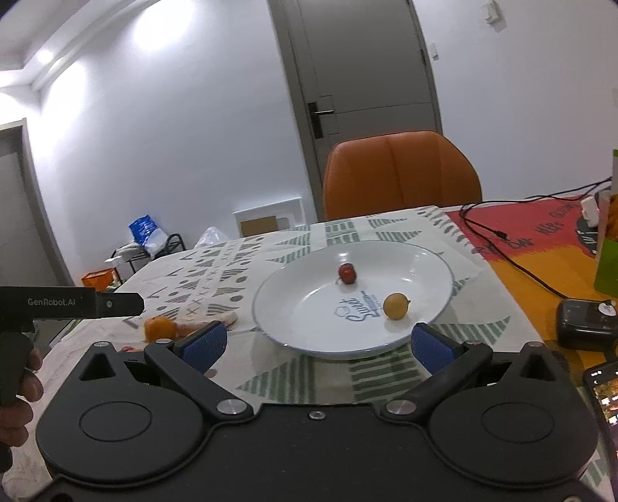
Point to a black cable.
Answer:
(514, 263)

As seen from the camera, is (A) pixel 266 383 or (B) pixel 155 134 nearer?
(A) pixel 266 383

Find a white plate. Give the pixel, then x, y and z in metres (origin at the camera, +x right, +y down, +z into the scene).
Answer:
(433,270), at (0.124, 0.017, 0.293)

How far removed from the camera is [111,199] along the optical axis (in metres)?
1.839

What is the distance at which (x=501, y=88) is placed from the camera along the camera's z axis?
811 millimetres

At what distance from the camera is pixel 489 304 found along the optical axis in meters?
0.251

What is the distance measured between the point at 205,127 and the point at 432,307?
1840mm

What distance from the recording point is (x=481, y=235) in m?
0.408

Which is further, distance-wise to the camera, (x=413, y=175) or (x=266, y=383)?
(x=413, y=175)

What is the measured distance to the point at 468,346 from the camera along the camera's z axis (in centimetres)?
8.4

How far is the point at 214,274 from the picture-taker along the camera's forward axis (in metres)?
0.466

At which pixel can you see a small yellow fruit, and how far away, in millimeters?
[395, 305], 261 millimeters

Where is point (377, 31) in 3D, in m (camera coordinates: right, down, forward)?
(0.368, -1.372, 1.344)

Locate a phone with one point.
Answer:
(605, 398)

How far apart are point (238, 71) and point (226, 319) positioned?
1.726m

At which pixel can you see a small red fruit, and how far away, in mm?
(347, 273), 345 mm

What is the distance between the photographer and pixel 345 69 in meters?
1.466

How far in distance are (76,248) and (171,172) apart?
55.60 inches

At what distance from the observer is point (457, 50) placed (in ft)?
3.322

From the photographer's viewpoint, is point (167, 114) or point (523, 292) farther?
point (167, 114)

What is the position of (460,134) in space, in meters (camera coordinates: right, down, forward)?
(0.784, -0.664, 1.346)

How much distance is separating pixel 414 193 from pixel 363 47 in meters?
1.211
